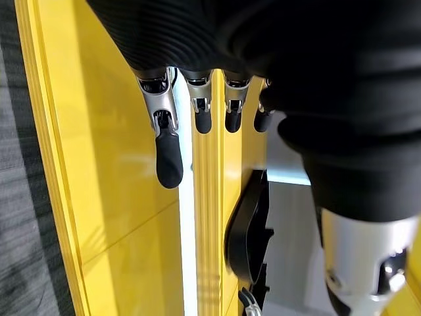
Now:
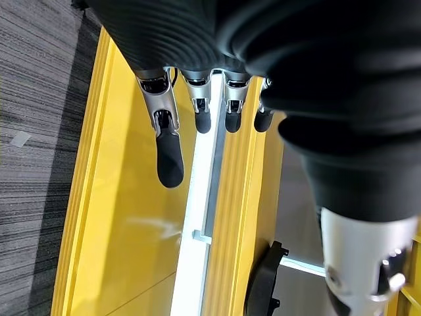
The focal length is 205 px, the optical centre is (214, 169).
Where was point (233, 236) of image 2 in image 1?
[214, 147]
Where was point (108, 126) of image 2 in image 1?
[50, 48]
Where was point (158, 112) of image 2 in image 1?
on the gripper
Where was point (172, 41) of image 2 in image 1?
on the gripper
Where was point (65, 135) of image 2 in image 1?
[12, 74]
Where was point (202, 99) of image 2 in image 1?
on the gripper
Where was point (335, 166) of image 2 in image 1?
on the gripper
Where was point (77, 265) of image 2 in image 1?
[71, 205]
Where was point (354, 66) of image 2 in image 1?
on the gripper
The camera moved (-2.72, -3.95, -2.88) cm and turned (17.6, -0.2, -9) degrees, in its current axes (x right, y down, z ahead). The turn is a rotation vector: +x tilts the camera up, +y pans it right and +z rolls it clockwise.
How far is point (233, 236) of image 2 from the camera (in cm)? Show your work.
In image 1: (214, 147)
Lens distortion: small
Without the rotation = (214, 147) rotated by (-17.6, 0.2, 9) degrees = (213, 211)
Shift in y = 211 - 236 = -25 px
Pixels from centre = 211 - 169 = 42 px
Depth = (focal length · move down - pixels from centre · move ahead) / shift = (205 · (-3.95) - 42 · (-2.88)) / (-25) = (-809.75 - (-120.96)) / (-25) = -688.79 / (-25) = 27.6 cm
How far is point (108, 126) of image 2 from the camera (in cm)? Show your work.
In image 1: (50, 48)
Lens distortion: small
Without the rotation = (50, 48) rotated by (-17.6, 0.2, 9) degrees = (86, 102)
Shift in y = 102 - 126 = -24 px
Pixels from centre = 102 - 169 = -67 px
Depth = (focal length · move down - pixels from centre · move ahead) / shift = (205 · (-3.95) - (-67) · (-2.88)) / (-24) = (-809.75 - 192.96) / (-24) = -1002.71 / (-24) = 41.8 cm
